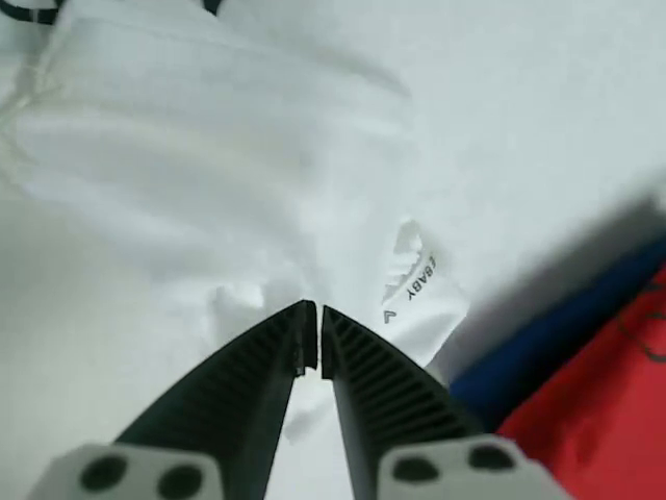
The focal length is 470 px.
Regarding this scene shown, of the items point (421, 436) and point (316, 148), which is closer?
point (421, 436)

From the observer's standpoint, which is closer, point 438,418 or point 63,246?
point 438,418

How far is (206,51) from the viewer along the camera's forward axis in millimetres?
162

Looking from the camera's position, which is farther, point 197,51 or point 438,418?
point 197,51

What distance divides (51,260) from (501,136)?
0.570 feet

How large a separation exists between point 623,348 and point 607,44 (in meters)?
0.12

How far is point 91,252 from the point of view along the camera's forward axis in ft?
0.56

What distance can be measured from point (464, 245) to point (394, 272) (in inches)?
1.55

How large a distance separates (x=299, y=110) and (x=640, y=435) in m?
0.16

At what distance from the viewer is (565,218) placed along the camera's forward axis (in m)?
0.19

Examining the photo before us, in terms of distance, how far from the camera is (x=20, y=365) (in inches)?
6.94

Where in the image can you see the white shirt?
[209,177]

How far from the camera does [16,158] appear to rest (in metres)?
0.16

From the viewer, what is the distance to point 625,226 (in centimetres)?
19.7

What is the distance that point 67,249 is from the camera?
6.69 inches

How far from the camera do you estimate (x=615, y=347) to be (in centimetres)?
16.4

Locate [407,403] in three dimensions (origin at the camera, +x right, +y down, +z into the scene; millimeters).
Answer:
(13, 30, 93)

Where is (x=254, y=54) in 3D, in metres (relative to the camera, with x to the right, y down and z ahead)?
(-0.031, -0.068, 0.164)
